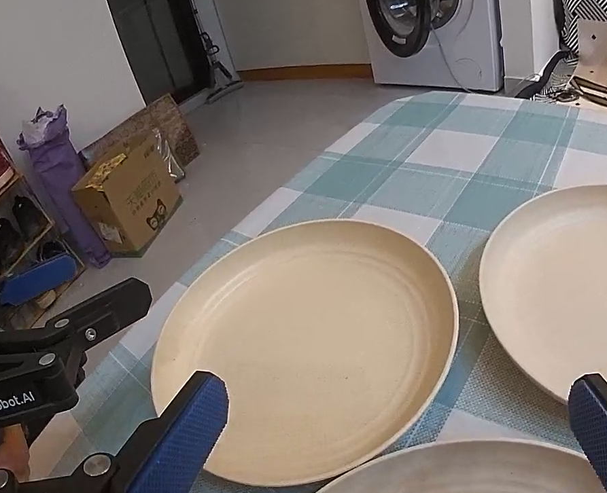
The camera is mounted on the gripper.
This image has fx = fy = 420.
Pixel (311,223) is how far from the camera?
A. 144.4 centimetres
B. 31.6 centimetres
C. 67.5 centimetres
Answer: B. 31.6 centimetres
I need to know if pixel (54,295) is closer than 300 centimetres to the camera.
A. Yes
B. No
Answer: A. Yes
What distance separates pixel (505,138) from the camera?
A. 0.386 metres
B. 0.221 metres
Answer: A. 0.386 metres
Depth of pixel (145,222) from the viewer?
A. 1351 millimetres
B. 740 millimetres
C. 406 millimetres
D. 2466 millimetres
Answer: A. 1351 millimetres
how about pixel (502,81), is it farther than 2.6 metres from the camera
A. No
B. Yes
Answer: A. No
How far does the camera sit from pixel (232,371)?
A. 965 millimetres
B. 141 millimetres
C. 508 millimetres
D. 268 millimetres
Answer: D. 268 millimetres
